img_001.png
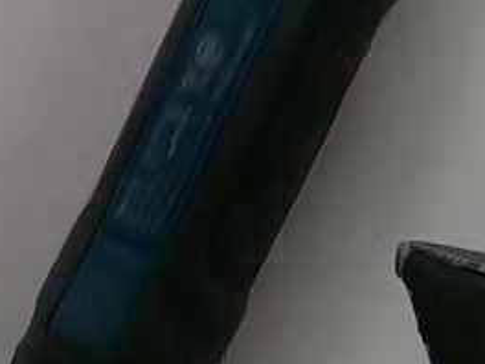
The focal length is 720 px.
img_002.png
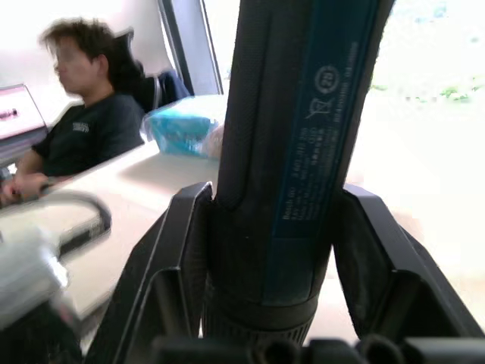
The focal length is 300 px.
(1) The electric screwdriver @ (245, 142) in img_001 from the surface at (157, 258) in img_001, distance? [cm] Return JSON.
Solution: {"answer_cm": 2.6}
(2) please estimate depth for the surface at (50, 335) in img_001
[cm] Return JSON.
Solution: {"answer_cm": 13.0}
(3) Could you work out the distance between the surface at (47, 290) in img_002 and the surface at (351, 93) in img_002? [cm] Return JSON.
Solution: {"answer_cm": 15.5}
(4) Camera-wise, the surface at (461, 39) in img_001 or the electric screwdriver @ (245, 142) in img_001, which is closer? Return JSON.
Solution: {"answer": "electric screwdriver @ (245, 142) in img_001"}
